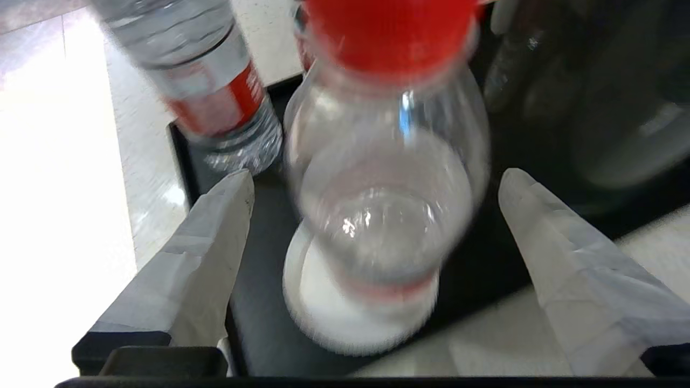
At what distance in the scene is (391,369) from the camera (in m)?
0.23

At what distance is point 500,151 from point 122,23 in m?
0.25

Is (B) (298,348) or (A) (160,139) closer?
(B) (298,348)

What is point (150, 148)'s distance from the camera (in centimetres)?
33.4

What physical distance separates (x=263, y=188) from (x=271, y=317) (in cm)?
10.6

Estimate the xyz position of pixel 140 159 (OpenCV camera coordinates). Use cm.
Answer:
(-19.3, -3.7, 32.9)

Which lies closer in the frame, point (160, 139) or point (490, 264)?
point (490, 264)

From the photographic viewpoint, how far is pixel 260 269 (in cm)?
26.8

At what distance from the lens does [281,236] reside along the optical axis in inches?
10.89

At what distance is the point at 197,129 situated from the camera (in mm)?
234

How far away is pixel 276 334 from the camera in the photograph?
9.65 inches

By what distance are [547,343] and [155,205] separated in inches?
12.59

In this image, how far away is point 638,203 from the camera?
0.26 meters

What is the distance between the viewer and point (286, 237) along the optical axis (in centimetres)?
27.6

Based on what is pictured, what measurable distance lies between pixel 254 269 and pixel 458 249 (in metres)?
0.15

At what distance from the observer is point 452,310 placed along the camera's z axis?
24.0cm

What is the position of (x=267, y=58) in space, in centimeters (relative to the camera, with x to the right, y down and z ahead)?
(-8.4, -15.2, 38.0)

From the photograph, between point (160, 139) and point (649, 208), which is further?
point (160, 139)

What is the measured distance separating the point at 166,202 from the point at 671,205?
397mm

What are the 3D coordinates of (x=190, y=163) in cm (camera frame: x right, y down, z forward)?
(-14.0, -3.2, 31.5)

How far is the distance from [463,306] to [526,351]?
0.153 feet
